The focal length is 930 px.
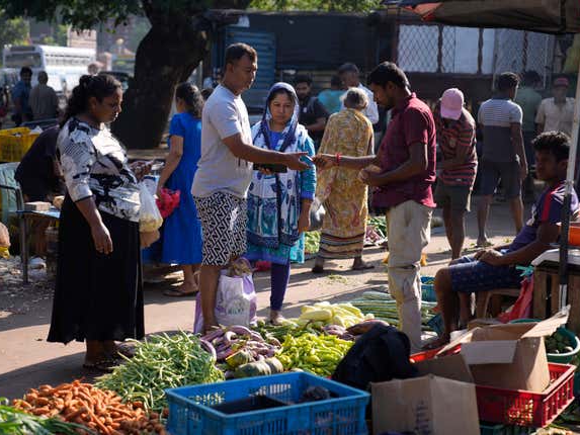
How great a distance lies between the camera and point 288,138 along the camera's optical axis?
7.11 meters

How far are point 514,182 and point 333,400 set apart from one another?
23.9 feet

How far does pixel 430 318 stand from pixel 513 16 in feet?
8.00

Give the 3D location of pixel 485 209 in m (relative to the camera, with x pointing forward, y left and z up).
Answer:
(10.82, -2.26, 0.09)

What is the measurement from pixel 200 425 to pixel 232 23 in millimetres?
15057

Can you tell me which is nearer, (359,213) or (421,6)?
(421,6)

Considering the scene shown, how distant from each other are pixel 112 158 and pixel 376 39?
41.6 ft

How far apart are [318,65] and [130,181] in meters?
13.0

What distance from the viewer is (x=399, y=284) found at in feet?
20.2

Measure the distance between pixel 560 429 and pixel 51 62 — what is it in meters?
42.9

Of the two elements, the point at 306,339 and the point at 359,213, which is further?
the point at 359,213

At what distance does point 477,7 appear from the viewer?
19.6 ft

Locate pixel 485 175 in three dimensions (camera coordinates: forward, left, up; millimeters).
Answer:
(10950, -2288, 492)

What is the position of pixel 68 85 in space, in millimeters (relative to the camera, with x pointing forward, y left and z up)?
(43726, 10394, 6194)

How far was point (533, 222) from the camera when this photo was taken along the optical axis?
622cm

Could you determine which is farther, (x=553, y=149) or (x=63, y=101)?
(x=63, y=101)

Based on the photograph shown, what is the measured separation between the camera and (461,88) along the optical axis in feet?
56.5

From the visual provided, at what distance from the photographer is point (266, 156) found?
6148 mm

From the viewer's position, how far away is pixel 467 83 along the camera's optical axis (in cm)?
1713

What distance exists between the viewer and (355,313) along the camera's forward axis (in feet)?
23.6

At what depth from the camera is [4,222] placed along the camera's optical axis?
36.2 feet

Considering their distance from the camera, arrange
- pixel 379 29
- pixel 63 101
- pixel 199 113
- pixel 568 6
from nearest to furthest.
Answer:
pixel 568 6 < pixel 199 113 < pixel 379 29 < pixel 63 101

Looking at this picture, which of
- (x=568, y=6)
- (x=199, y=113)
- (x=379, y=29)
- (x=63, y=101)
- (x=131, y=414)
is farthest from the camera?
(x=63, y=101)
